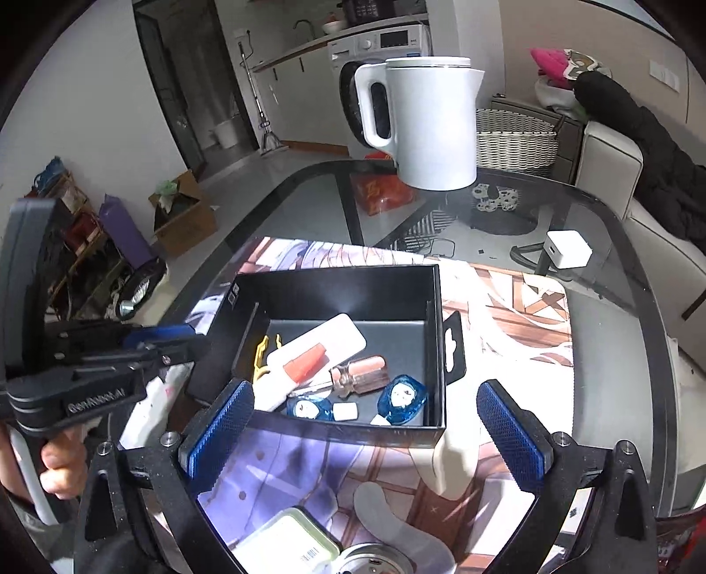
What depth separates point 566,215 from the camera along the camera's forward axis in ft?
1.08

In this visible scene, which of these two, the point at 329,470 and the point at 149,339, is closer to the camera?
the point at 149,339

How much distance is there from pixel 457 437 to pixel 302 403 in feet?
0.40

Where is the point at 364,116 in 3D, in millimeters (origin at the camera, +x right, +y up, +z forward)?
(-2, 328, 385)

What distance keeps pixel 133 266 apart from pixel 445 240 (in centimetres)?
161.5

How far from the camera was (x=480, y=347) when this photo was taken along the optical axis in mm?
223

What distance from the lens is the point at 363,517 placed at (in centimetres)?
15.2

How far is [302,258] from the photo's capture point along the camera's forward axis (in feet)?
1.11

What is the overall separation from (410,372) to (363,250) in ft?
0.55

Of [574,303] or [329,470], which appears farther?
[574,303]

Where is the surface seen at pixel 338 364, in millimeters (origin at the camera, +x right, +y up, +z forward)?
(-23, -49, 225)

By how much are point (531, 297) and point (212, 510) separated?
0.37 metres

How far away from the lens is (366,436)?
15.4 centimetres

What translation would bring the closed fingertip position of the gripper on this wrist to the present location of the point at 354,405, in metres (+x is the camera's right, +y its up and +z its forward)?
(-0.009, -0.039, 0.069)

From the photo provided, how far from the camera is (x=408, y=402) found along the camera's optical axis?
0.608 ft

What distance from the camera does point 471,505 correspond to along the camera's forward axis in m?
0.14

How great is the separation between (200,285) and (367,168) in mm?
378

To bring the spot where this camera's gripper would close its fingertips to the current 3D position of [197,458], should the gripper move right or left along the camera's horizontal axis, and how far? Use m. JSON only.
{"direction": "left", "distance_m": 0.051}

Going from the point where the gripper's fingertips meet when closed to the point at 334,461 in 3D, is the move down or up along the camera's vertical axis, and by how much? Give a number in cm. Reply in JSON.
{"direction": "down", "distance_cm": 8.3}

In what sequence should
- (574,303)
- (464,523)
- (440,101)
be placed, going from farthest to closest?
(440,101) → (574,303) → (464,523)

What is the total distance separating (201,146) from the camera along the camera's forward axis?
7.412ft

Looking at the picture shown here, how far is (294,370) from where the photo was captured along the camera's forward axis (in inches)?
7.89

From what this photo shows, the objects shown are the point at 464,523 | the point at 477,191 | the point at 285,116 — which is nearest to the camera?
the point at 464,523

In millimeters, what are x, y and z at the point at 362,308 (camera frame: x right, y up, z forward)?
(-3, -2, 246)

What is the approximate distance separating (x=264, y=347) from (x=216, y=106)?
3376 mm

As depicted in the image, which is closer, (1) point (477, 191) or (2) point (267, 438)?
(2) point (267, 438)

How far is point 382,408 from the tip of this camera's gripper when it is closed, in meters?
0.08
